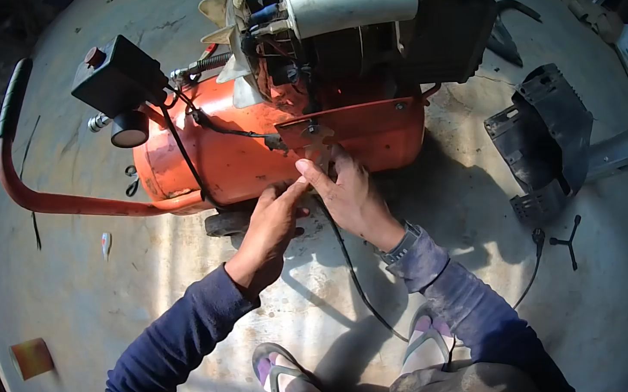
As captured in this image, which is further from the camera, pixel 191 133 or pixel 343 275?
pixel 343 275

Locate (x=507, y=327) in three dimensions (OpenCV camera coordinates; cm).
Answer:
(23.3, 15.0, 22.7)

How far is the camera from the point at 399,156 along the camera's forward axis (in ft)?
1.262

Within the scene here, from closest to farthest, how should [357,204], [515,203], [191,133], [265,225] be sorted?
1. [265,225]
2. [357,204]
3. [191,133]
4. [515,203]

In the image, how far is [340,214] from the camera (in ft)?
0.962

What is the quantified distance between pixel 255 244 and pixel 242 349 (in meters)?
0.440

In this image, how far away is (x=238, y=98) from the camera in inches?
9.63

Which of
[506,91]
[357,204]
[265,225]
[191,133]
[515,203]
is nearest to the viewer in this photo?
[265,225]

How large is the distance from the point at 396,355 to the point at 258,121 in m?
0.534

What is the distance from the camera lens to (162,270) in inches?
23.61

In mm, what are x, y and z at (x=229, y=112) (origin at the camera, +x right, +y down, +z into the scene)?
(-114, -114, 336)

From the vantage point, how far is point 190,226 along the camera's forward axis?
2.003 ft

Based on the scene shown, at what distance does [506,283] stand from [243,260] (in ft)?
1.968

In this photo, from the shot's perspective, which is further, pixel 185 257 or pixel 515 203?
pixel 185 257

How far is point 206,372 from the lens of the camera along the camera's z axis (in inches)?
21.11

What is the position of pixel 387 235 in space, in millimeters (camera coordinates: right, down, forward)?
(81, 42, 281)

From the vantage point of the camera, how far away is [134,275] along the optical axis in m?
0.612

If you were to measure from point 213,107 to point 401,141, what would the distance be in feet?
0.880

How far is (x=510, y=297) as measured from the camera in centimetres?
47.8

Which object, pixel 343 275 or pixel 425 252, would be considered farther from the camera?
pixel 343 275

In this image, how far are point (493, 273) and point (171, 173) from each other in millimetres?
684

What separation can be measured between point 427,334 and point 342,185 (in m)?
0.388

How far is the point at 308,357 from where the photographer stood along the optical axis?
1.687 ft
